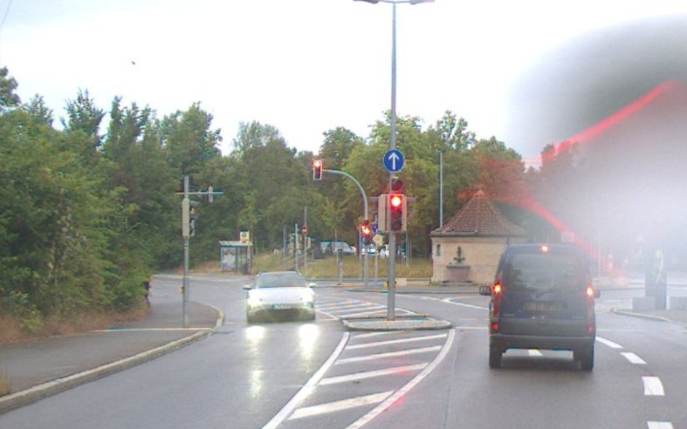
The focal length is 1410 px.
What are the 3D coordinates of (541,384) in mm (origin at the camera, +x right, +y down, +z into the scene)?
(2567, 2108, 18110)

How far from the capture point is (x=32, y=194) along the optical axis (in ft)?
109

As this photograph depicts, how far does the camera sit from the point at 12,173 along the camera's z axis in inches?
1272

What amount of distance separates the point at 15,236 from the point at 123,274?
41.0ft

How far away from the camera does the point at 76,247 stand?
3395cm

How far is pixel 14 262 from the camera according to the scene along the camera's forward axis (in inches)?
1290

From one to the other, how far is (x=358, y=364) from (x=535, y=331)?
3114 millimetres

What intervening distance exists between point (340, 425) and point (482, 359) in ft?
30.8

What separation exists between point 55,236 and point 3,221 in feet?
5.31

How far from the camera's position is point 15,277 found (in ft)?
108

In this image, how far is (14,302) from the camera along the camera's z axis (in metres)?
32.5

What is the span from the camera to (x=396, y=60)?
37865 mm

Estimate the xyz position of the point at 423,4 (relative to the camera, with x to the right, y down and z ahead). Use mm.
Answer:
(2162, -5343, 37869)

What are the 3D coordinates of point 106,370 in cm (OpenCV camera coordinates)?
(-352, 224, 2175)

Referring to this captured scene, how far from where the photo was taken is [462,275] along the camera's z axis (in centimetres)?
7486

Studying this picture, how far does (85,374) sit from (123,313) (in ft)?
75.7

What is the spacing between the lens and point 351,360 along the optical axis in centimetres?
2327
